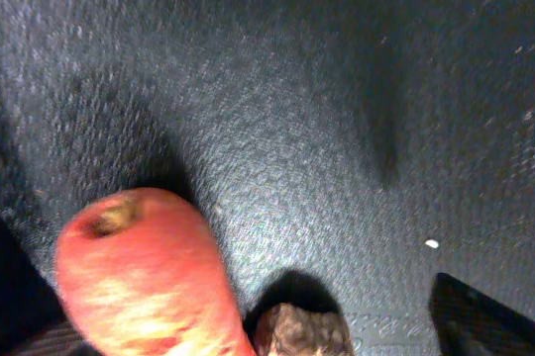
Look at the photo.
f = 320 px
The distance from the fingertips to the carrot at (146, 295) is 4.2 centimeters.
